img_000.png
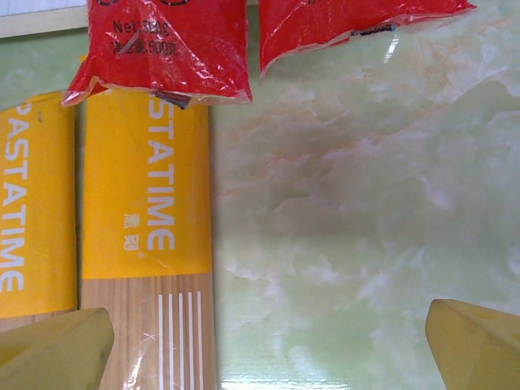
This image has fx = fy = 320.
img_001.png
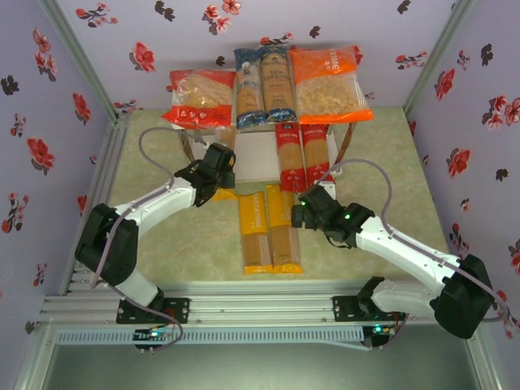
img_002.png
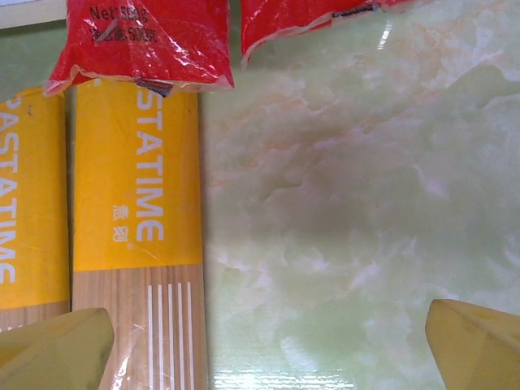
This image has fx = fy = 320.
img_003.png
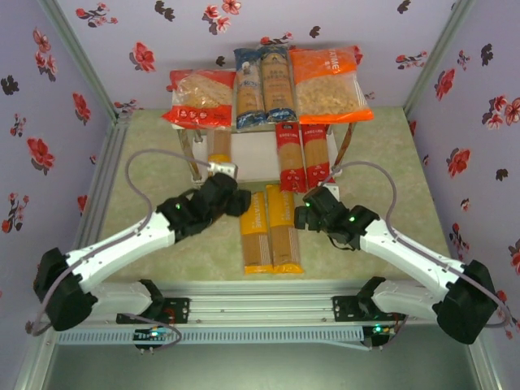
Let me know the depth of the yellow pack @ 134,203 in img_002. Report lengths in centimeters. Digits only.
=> 19.1
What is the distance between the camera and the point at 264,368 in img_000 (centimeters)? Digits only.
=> 19.7
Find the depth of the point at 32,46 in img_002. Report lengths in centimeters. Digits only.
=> 25.0
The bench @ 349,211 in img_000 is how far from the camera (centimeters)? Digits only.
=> 20.9
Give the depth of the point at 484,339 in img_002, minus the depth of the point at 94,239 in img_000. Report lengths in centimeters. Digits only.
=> -12.7
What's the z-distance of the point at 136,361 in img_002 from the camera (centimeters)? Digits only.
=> 17.6
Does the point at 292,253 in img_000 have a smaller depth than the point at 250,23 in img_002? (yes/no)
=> No.
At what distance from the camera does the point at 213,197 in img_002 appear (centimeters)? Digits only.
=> 21.5
